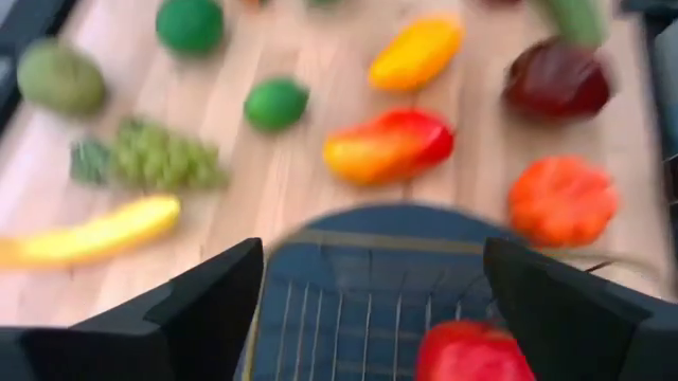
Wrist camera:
how much to move the arm left or right and up or down so it lines up with the red apple near (469, 352)
[centimetres]
7.1 centimetres to the right, 11.3 centimetres down.
From the camera, how far is the banana near (61, 248) (centimetres)?
32.3 centimetres.
How far past the fingertips, in the pointing direction, is the red apple near (469, 352) (centimetres)?
7.3 centimetres.
How far is the banana near (61, 248) displaced sideways from the gripper fingers (centimetres)?
27.7 centimetres to the left.
Find the gripper-frame vertical offset from the pointing axis to the yellow-orange pepper near (417, 54). [centimetres]
7.0 centimetres up.
hmm, the yellow-orange pepper near (417, 54)... left of my hand or right?
Right.
Project the fingertip-to-yellow-orange pepper near (417, 54) vector onto the approach axis: how long is it (centimetres)?
26.5 centimetres.
